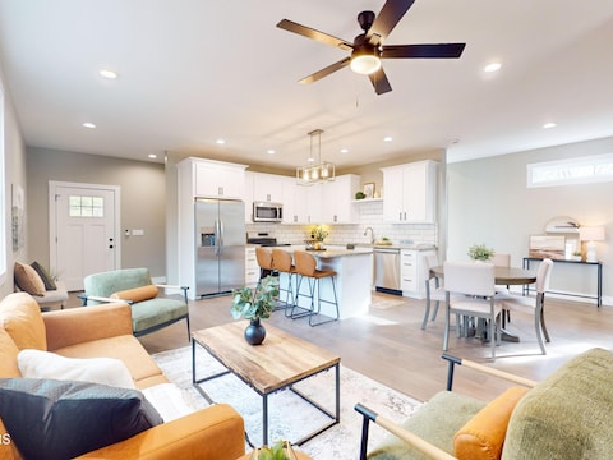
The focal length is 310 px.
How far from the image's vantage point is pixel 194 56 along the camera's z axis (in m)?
2.61

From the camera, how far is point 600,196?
4.82 metres

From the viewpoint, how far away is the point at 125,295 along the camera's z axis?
3.22 meters

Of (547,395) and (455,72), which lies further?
(455,72)

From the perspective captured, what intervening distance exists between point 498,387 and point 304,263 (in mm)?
2448

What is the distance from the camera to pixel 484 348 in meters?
3.15

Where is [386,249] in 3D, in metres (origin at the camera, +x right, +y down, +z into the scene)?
(1.56, 0.38, 5.95)

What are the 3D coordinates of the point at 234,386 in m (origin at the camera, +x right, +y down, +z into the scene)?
(-0.56, 1.23, 2.47)

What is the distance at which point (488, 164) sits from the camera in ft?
20.4

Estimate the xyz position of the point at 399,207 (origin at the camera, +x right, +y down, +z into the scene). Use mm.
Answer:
(1838, -440, 6021)

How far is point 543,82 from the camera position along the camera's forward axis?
9.53 feet

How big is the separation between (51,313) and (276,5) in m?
2.57

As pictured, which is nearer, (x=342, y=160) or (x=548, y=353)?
(x=548, y=353)

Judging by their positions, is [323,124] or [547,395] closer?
[547,395]

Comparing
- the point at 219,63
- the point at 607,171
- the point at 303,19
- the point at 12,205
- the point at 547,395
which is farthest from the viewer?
the point at 607,171

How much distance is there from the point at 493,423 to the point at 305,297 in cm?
386

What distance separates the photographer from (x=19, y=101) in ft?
12.1

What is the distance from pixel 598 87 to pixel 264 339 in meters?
4.02

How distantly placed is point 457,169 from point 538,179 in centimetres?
157

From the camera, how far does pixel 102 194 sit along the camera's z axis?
253 inches

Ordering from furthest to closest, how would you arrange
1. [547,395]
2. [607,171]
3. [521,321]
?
[607,171] > [521,321] > [547,395]

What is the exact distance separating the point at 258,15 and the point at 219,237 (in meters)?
4.18

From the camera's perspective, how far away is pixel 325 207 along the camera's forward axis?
7.41 m
